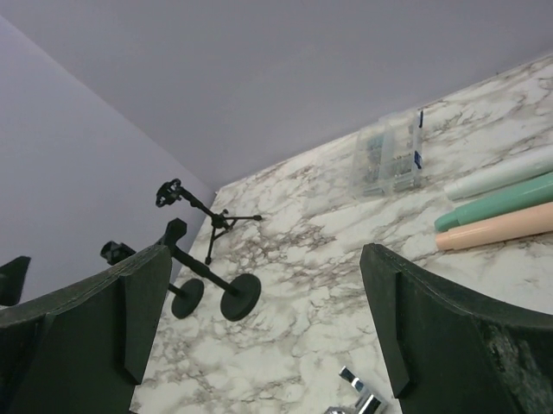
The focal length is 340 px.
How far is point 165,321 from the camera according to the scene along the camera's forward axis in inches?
35.00

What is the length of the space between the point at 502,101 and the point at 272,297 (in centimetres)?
56.7

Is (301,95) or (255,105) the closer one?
(301,95)

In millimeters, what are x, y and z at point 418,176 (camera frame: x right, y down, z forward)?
(252, -59, 609)

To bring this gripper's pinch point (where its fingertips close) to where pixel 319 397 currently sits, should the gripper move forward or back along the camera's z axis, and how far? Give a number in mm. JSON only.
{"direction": "forward", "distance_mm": 340}

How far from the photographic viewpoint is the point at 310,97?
82.6 cm

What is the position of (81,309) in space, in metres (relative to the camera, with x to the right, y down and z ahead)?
(-0.049, 0.025, 0.083)

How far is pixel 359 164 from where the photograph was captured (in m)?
0.763

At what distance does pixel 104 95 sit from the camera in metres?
1.007

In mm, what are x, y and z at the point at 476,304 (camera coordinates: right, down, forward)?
(47, 23, 80)

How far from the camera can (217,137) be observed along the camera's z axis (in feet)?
3.369

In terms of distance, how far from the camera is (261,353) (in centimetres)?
61.0

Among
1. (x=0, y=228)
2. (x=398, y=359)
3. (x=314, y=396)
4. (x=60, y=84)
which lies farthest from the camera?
(x=60, y=84)

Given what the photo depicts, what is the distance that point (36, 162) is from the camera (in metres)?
0.838

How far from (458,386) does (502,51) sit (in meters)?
0.760

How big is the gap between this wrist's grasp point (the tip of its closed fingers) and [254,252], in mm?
680

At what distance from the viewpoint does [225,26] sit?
29.13 inches

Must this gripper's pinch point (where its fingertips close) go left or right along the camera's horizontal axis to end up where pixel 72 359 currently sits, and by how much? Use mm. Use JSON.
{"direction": "left", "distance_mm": 43}

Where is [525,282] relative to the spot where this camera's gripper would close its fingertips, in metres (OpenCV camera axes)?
(0.307, 0.070, 0.260)

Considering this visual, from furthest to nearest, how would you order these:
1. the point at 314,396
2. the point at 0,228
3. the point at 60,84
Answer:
1. the point at 60,84
2. the point at 0,228
3. the point at 314,396

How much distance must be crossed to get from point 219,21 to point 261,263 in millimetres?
544

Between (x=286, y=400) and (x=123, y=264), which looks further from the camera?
(x=286, y=400)

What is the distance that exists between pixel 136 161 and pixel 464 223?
0.915 metres

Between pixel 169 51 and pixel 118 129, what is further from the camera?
pixel 118 129

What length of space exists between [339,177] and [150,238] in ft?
1.950

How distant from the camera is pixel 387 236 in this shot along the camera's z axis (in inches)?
23.22

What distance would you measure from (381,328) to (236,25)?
0.764 m
